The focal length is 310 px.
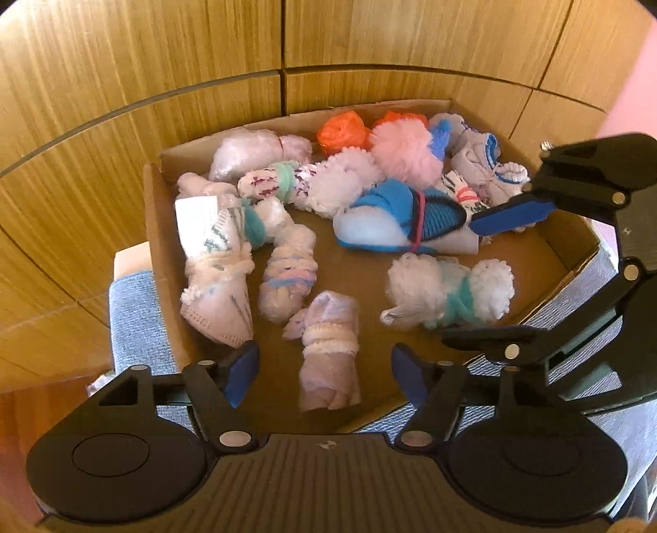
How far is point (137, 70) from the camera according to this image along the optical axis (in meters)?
0.15

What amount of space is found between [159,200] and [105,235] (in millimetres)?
159

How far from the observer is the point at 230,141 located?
203mm

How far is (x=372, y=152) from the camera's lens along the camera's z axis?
22.2 centimetres

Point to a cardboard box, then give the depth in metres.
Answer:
(150, 229), 0.155 metres

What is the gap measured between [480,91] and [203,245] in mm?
324

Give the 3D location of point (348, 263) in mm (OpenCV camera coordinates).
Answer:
(10, -10, 200)

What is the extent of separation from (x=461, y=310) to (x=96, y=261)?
0.38 m

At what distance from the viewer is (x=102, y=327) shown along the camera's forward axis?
40.5 cm

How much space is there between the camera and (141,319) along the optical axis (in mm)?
175

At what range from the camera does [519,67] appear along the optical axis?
0.790 ft

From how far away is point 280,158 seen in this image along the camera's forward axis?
214 millimetres

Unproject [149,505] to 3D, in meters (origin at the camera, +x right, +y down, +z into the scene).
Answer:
(-0.032, 0.040, 0.035)

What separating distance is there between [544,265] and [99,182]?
404mm

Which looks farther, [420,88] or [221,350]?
[420,88]

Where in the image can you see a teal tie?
[463, 301]

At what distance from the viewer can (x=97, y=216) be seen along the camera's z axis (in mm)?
241

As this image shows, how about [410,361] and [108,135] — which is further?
[108,135]

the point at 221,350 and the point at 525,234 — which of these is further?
the point at 525,234
